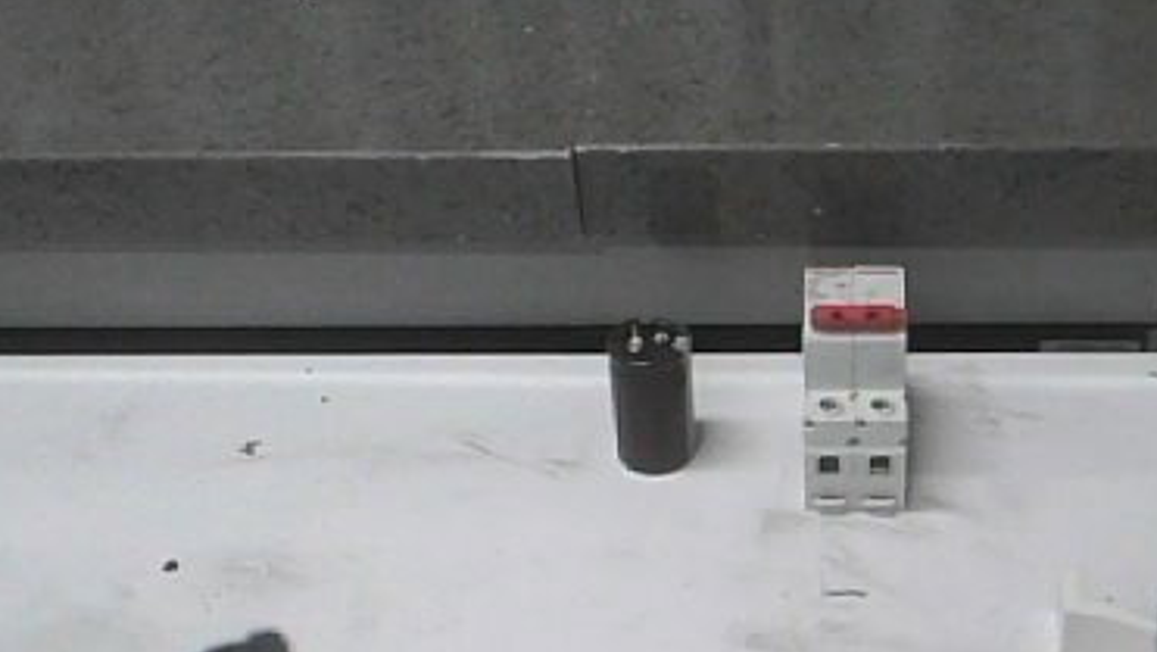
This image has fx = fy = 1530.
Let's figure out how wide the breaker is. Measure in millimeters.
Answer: about 34 millimetres
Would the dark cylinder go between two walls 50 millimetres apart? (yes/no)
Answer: yes
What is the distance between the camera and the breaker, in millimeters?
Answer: about 517 millimetres
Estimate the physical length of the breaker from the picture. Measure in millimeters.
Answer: about 85 millimetres
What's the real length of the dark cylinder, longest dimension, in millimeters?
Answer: about 58 millimetres
